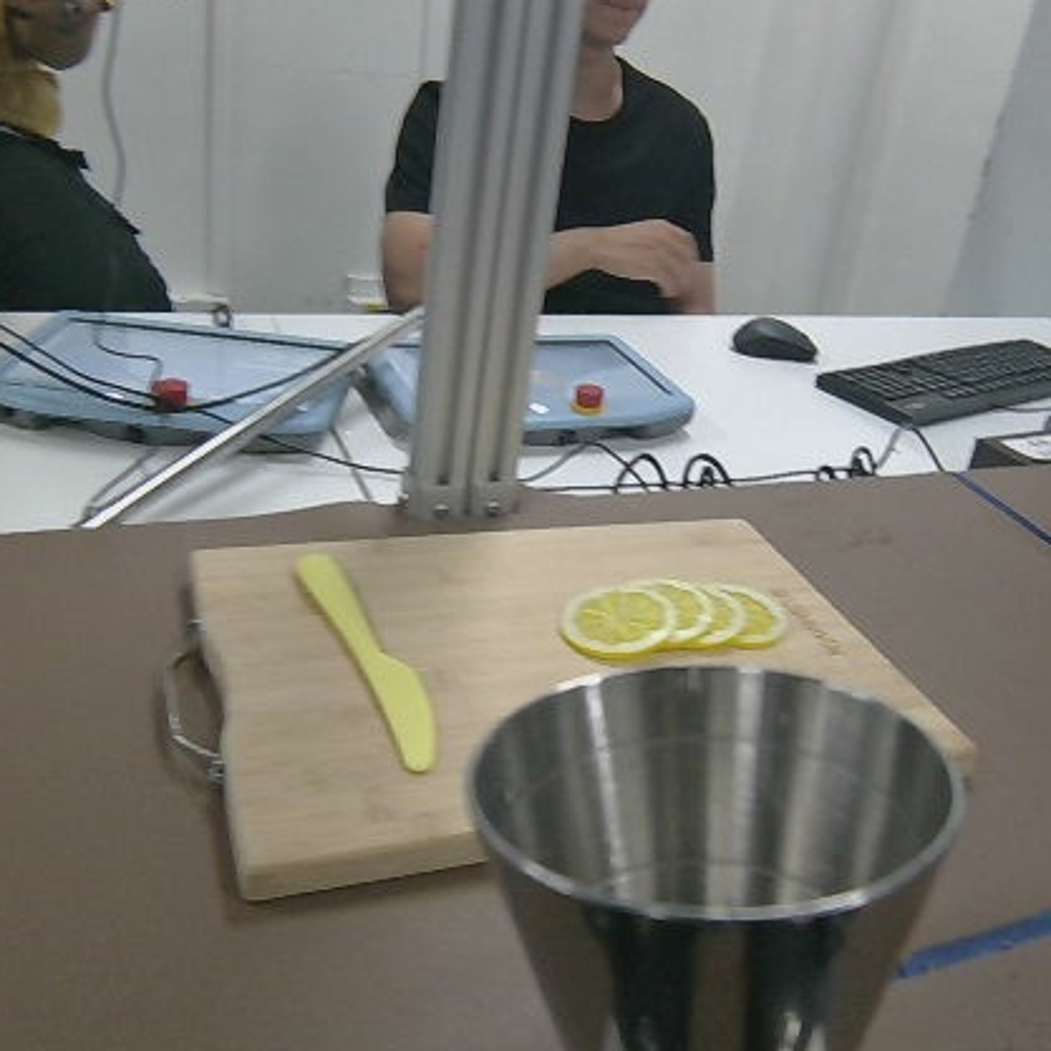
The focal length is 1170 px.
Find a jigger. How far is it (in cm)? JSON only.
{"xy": [719, 840], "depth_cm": 14.7}
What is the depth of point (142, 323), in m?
1.145
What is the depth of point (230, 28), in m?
2.283
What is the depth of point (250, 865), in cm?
42.0
